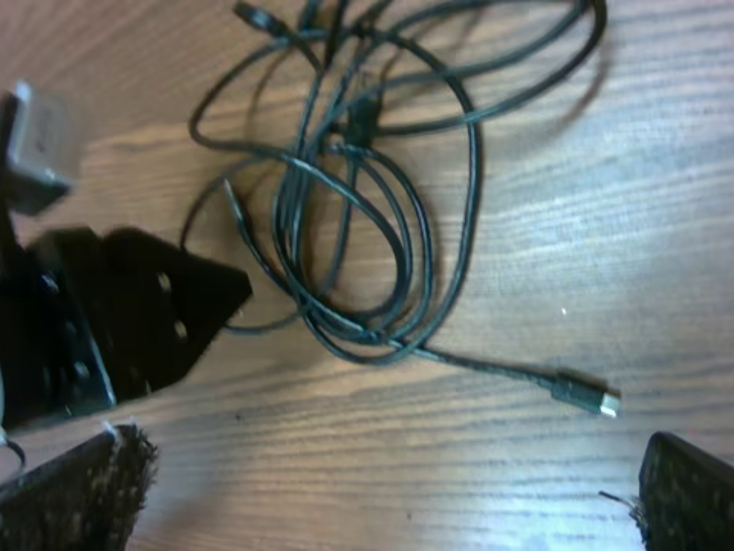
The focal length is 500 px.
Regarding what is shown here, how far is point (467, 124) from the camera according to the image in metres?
0.244

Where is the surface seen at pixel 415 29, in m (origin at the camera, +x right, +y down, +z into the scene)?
(0.025, -0.127, 0.255)

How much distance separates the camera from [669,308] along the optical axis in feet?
0.673

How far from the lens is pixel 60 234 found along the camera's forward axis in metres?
0.181

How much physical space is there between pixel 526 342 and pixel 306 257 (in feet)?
0.439

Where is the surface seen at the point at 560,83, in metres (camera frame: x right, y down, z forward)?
(0.089, -0.089, 0.222)

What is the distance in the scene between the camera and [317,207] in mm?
289

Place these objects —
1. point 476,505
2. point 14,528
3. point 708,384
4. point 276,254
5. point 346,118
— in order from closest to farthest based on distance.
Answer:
point 14,528
point 708,384
point 476,505
point 346,118
point 276,254

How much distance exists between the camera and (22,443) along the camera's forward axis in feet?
1.471

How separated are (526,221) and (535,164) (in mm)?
27

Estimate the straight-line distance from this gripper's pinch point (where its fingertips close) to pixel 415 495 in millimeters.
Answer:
195

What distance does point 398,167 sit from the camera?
26.0 cm

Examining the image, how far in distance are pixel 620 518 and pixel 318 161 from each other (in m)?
0.238

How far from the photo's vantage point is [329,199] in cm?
28.5

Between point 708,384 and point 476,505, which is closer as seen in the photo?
point 708,384

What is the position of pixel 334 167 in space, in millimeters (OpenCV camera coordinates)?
(-18, -61, 283)

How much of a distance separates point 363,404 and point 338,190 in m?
0.120

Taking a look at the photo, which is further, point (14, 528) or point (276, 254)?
point (276, 254)

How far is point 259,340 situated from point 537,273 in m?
0.175

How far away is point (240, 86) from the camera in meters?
0.312

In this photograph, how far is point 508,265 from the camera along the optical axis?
0.782ft

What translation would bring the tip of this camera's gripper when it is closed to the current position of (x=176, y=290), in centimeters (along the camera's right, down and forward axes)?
(-8.8, -2.8, 12.6)

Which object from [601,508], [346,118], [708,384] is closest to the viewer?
[708,384]

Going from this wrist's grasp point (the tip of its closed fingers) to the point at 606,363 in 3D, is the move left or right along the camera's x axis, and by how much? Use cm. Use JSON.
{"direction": "right", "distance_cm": 10.3}

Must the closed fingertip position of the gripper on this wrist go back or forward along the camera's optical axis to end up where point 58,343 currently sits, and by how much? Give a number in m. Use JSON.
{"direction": "forward", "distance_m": 0.089}

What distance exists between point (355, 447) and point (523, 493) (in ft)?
0.315

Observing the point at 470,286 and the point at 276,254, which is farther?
the point at 276,254
